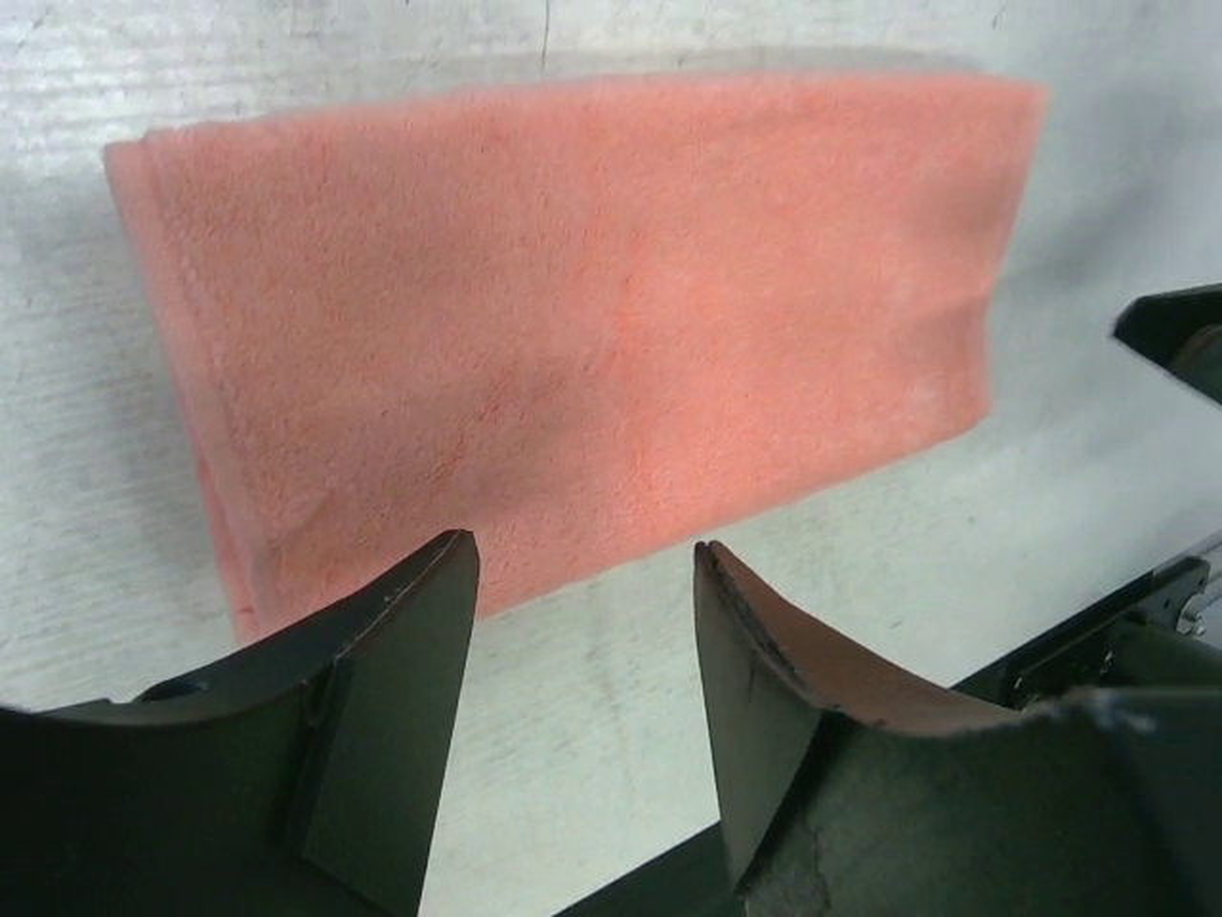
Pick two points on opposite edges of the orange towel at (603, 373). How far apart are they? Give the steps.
Real size ≈ 12.8 cm
Opposite edges: (568, 86), (626, 558)
Apparent size = √((626 − 568)² + (558 − 86)²) = 476 px
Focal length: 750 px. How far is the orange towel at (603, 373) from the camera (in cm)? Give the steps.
Depth = focal length × real size ÷ apparent size = 750 × 12.8 ÷ 476 = 20.2 cm
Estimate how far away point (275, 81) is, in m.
0.156
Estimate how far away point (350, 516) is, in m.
0.179
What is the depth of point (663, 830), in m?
0.297
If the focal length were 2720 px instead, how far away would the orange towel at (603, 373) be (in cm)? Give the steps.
Depth = focal length × real size ÷ apparent size = 2720 × 12.8 ÷ 476 = 73.1 cm
